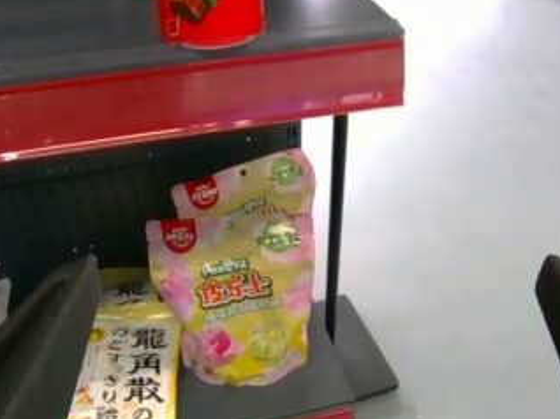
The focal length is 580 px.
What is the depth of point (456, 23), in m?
2.476
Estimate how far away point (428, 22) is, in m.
2.460
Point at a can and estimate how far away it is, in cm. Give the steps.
Location: (208, 7)
Endpoints: (157, 14), (263, 14)
Span in the image = 263 - 157 = 106 px
Real span ≈ 6.2 cm
Depth = focal length × real span / span in the image = 580 × 6.2 / 106 = 33.9 cm
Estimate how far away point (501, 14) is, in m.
2.541
